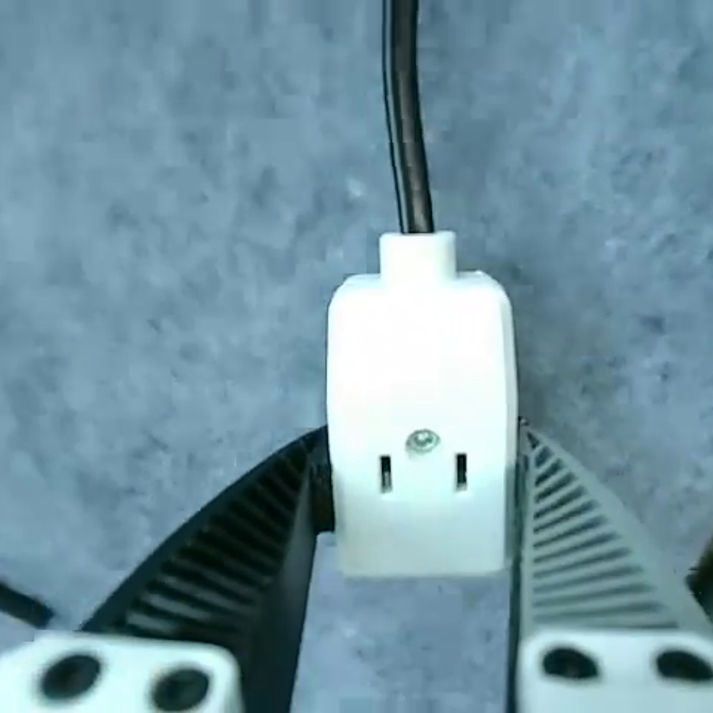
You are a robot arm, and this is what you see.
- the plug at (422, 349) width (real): 31 mm.
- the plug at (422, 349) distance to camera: 106 mm.
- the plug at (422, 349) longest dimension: 57 mm.
